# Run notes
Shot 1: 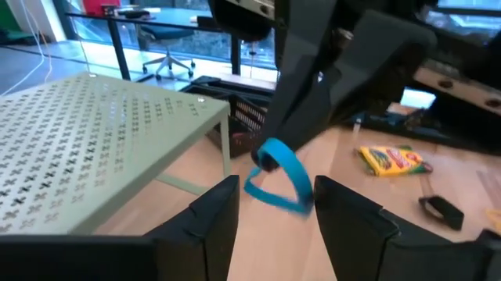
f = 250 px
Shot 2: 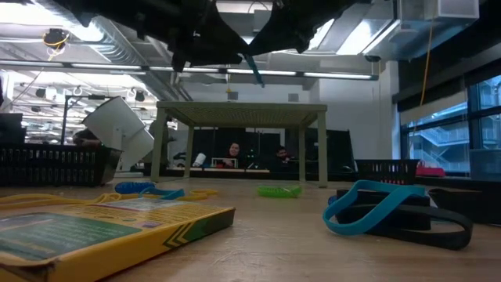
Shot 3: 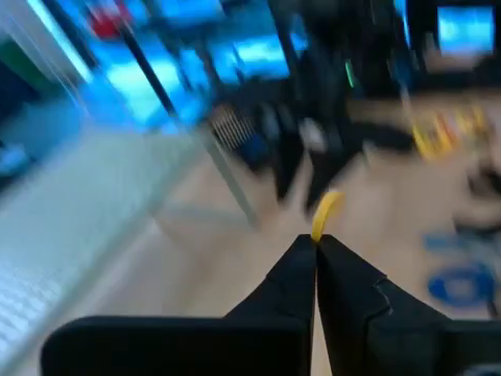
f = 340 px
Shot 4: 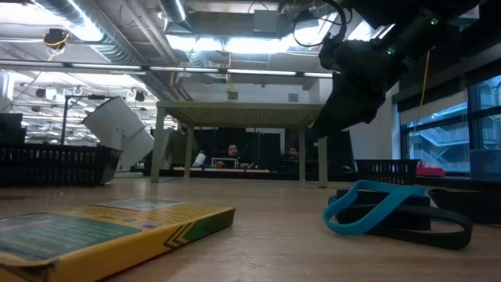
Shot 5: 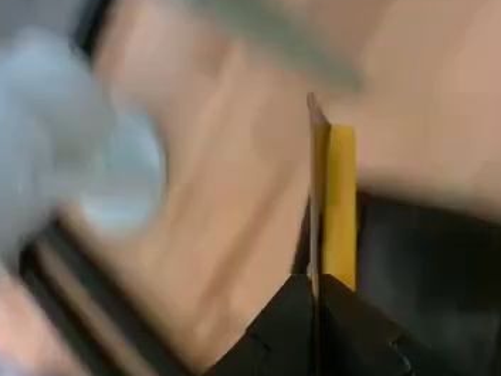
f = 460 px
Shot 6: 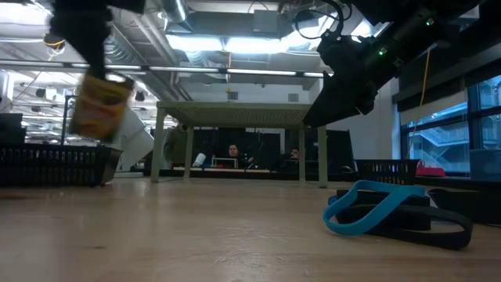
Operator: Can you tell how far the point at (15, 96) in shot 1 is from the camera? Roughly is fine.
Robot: 0.27 meters.
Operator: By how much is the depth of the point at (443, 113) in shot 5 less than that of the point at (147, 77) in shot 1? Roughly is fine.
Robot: 2.73 meters.
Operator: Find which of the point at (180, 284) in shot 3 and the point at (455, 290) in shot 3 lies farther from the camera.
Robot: The point at (180, 284) in shot 3.
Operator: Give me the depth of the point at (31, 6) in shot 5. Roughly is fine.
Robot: 2.09 meters.
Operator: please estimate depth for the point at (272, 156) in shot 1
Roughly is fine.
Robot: 0.10 meters.
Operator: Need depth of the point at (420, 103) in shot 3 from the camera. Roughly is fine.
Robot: 0.54 meters.
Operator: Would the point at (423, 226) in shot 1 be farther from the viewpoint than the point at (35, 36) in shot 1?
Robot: No.
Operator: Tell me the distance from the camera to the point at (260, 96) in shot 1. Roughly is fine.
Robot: 0.64 meters.
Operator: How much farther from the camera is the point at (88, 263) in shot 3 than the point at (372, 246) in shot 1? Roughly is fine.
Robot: 0.22 meters.
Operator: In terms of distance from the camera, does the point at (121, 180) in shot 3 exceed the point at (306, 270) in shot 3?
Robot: Yes.
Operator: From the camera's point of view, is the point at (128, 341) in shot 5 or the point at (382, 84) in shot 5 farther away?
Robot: The point at (128, 341) in shot 5.
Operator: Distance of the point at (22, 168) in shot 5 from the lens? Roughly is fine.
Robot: 0.27 meters.
